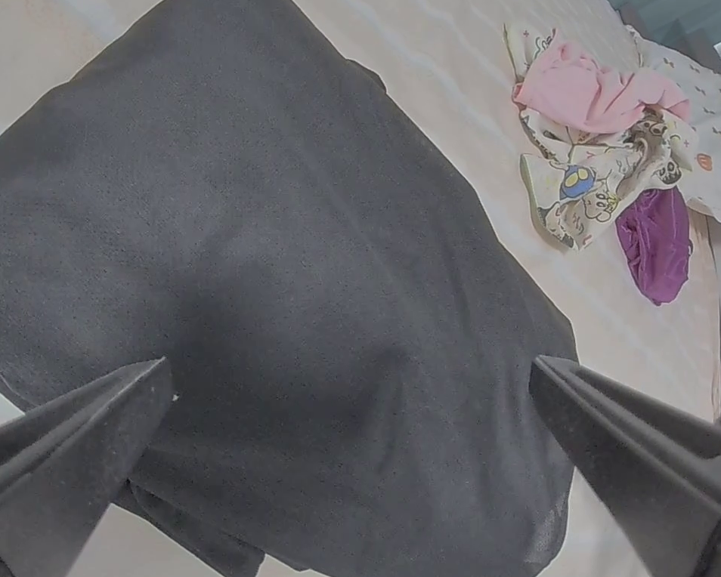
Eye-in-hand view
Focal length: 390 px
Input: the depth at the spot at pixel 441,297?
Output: approx. 0.224 m
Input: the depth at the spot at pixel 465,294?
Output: approx. 0.234 m
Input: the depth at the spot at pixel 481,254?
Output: approx. 0.245 m
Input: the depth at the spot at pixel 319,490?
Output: approx. 0.174 m
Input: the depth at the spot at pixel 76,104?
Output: approx. 0.122 m
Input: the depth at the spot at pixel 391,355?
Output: approx. 0.201 m
